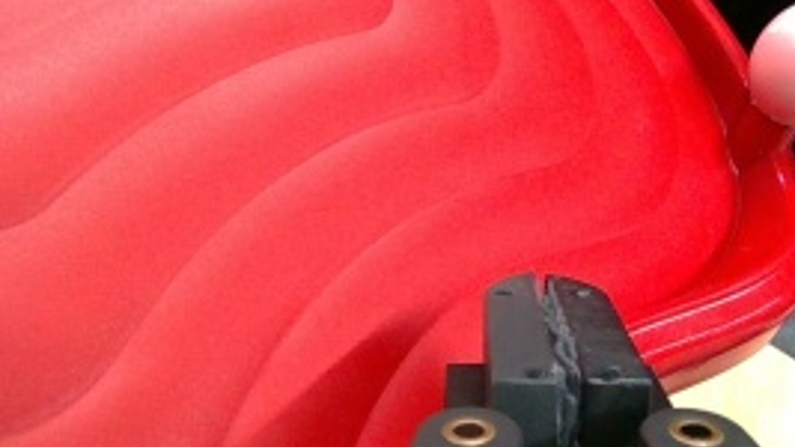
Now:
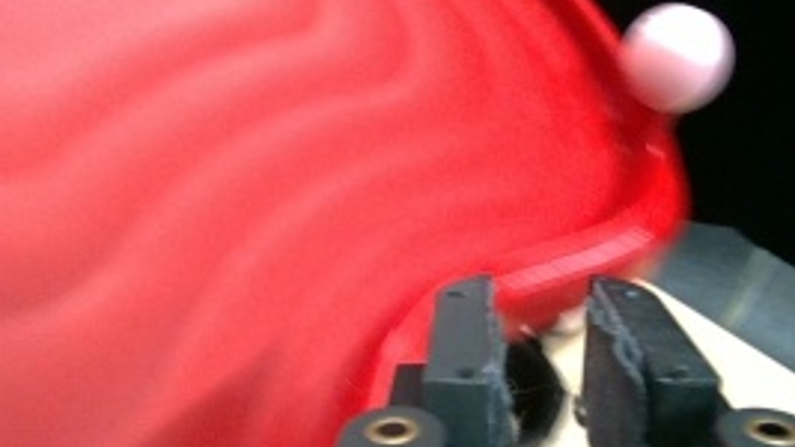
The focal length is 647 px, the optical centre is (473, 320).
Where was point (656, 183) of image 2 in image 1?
[785, 213]
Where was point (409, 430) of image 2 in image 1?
on the gripper
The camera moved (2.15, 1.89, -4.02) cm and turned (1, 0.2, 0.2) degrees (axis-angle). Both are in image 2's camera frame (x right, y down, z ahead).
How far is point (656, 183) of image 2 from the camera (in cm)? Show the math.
Match in image 1: (785, 213)
Lens distortion: small
With the camera's turn undone = (785, 213) rotated by (-1, -0.2, -0.2) degrees = (781, 224)
Disparity in x = 781 - 656 = 125 px
Pixels from centre = 781 - 473 = 308 px
Depth = (focal length * move right - pixels from centre * move ahead) / disparity = (647 * 2.15 - 308 * (-4.02)) / 125 = (1391.05 - (-1238.16)) / 125 = 2629.21 / 125 = 21.0 cm
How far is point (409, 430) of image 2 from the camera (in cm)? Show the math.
Match in image 1: it moves with the camera, so can't triangulate
Depth: about 7.4 cm
